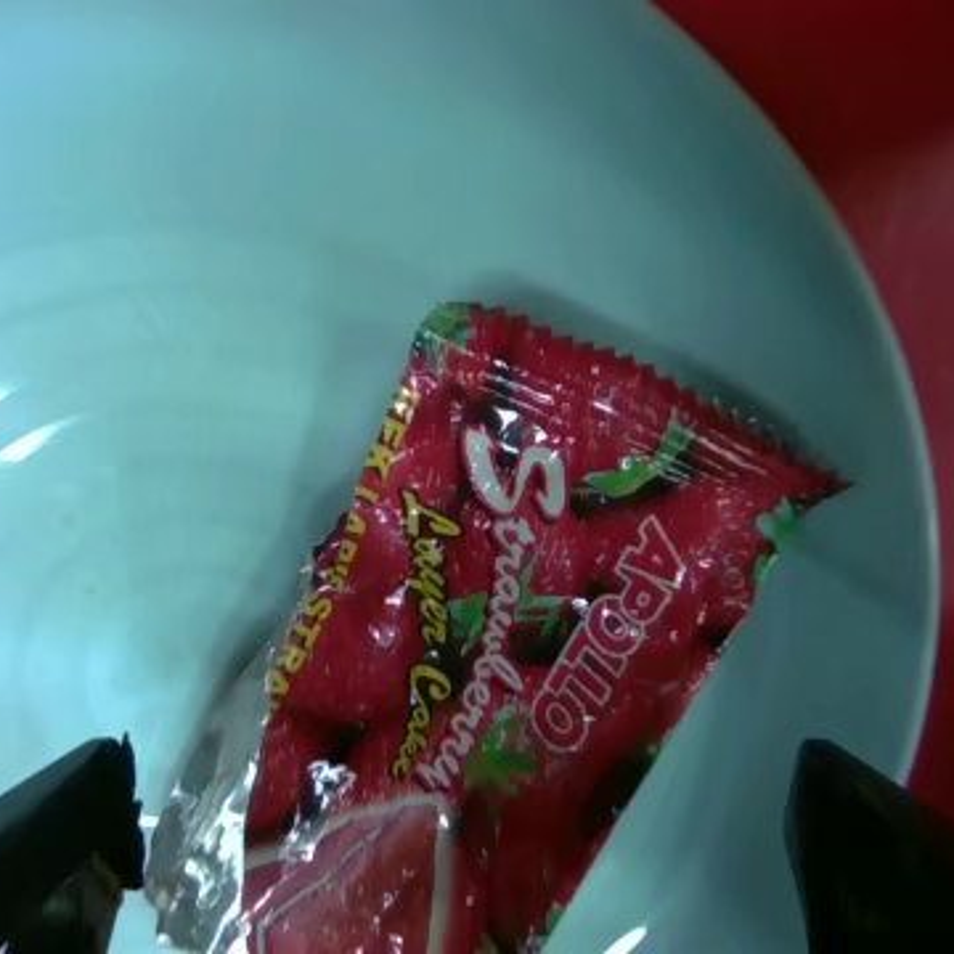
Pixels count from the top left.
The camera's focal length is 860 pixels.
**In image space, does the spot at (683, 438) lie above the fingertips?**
yes

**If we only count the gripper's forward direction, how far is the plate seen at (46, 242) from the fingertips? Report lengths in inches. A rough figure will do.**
1 in

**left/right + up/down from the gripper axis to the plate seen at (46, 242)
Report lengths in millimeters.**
47 mm left, 54 mm up

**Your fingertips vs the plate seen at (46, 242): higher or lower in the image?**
lower

